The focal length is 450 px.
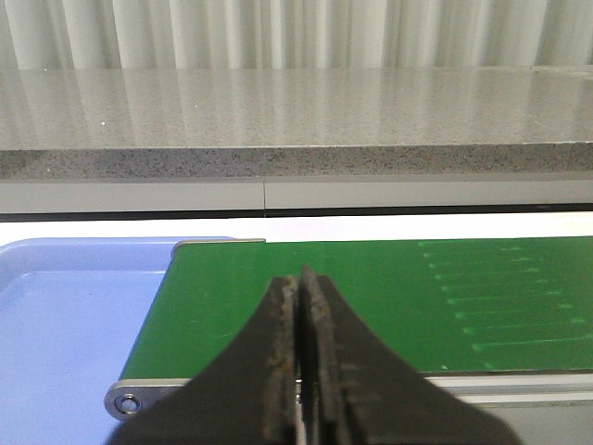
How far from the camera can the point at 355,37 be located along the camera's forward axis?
40.24 inches

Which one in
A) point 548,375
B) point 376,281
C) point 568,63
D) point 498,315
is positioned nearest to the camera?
point 548,375

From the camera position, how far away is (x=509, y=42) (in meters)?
1.01

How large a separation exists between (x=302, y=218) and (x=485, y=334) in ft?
1.06

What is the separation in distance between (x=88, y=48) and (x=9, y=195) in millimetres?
607

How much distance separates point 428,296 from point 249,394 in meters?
0.28

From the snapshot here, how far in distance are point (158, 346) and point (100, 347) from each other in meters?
0.12

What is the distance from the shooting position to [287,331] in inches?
3.53

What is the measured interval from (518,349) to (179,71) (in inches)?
37.92

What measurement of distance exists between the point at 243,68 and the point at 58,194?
61.2 cm

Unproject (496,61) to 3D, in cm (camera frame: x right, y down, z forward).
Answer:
(44.8, -31.6, 103.2)

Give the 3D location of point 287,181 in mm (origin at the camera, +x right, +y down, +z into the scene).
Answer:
(-12, -26, 574)

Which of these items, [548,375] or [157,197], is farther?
[157,197]

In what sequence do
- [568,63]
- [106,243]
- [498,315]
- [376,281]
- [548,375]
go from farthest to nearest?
[568,63]
[106,243]
[376,281]
[498,315]
[548,375]

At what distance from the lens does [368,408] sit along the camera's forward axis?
0.204 feet

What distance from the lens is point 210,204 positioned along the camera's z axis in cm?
58.9

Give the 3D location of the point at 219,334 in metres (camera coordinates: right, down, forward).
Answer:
(-0.050, 0.084, 0.291)

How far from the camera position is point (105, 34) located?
1.05 metres

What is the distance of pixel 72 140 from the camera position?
574 mm

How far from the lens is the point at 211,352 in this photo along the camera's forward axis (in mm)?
276

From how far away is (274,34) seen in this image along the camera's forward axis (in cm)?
101.4

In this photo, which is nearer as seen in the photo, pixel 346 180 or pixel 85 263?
pixel 85 263
